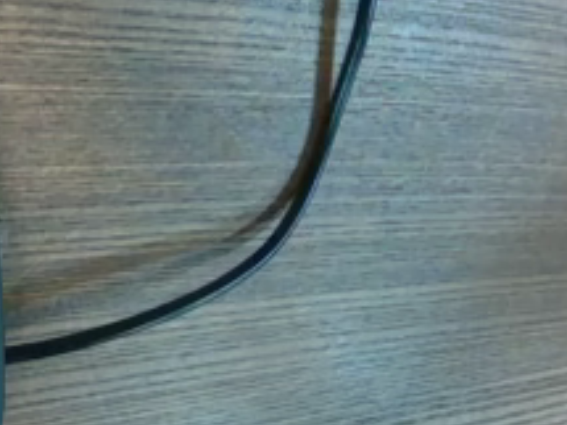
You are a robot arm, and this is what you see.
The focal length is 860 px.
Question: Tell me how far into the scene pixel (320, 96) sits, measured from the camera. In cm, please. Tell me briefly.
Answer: Somewhere near 18.9cm.

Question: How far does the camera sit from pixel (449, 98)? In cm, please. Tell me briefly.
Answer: Somewhere near 21.1cm.

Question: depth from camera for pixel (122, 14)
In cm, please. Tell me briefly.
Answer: 15.7cm or so.

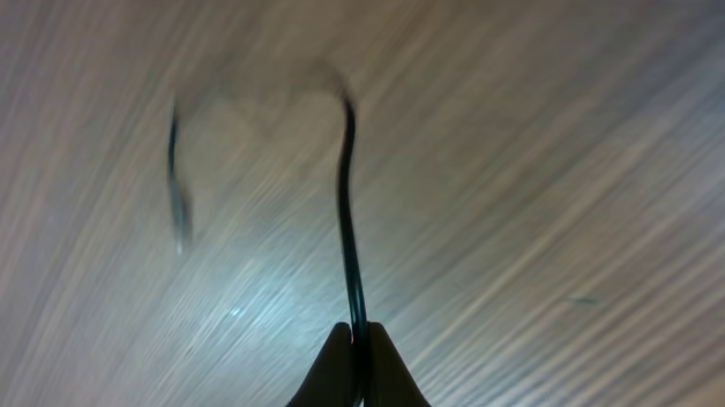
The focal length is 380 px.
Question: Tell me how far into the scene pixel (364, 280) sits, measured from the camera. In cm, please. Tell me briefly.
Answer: Somewhere near 24.4cm.

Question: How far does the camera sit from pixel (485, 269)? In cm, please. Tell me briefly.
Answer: Somewhere near 21.8cm.

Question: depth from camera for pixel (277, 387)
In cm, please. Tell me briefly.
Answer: 27.8cm or so.

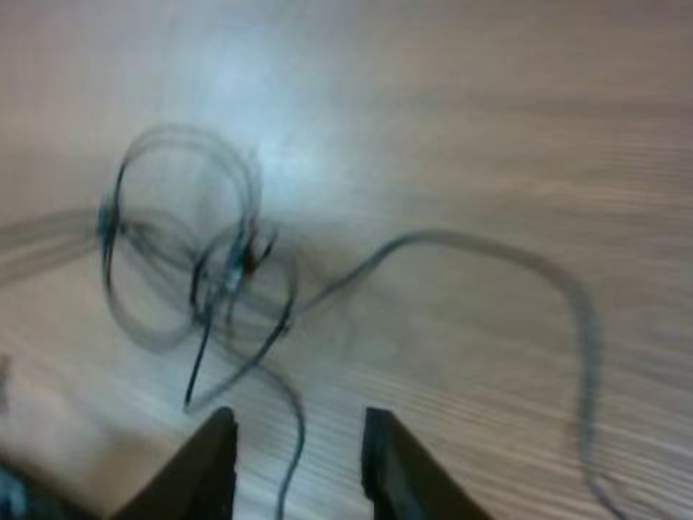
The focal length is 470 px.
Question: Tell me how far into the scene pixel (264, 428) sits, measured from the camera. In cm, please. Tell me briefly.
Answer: Somewhere near 36.2cm.

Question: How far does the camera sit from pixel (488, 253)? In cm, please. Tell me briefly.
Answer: Somewhere near 29.5cm.

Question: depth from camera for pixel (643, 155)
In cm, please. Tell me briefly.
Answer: 26.4cm or so.

